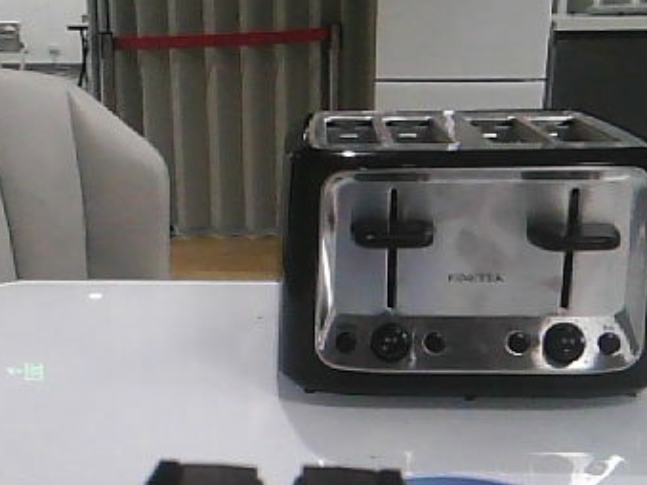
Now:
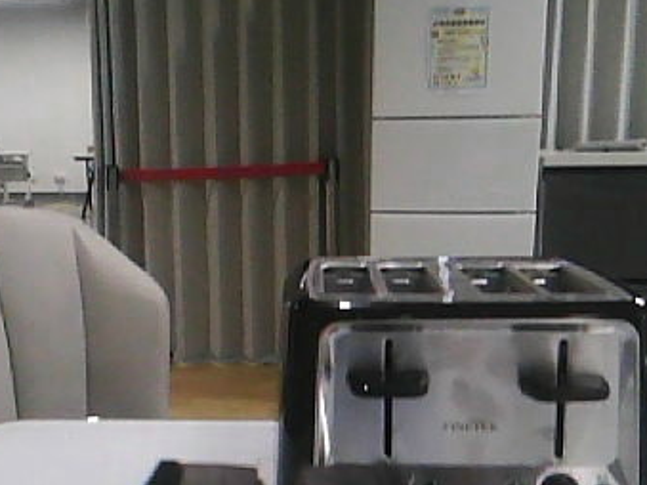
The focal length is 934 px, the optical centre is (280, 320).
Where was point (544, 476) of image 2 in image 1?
[549, 325]
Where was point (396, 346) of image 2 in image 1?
[400, 196]
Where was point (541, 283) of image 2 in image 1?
[552, 135]
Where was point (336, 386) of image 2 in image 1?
[339, 237]
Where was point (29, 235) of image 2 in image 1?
[23, 98]
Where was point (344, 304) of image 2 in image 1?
[348, 153]
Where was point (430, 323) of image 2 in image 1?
[437, 172]
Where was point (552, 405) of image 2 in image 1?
[560, 255]
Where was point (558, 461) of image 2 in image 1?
[564, 310]
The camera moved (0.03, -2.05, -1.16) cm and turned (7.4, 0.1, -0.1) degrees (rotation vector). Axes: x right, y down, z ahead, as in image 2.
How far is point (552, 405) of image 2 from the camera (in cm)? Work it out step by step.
Match in image 1: (560, 255)
Lens distortion: small
With the camera's turn undone = (560, 255) rotated by (-7.4, -0.1, 0.1) degrees = (558, 376)
Parallax in y = 376 - 405 = -29 px
Pixels from centre = 376 - 320 = 56 px
Depth = (focal length · move down - pixels from centre · move ahead) / parallax = (934 · (-2.05) - 56 · (-1.16)) / (-29) = (-1914.7 - (-64.96)) / (-29) = -1849.74 / (-29) = 63.8 cm
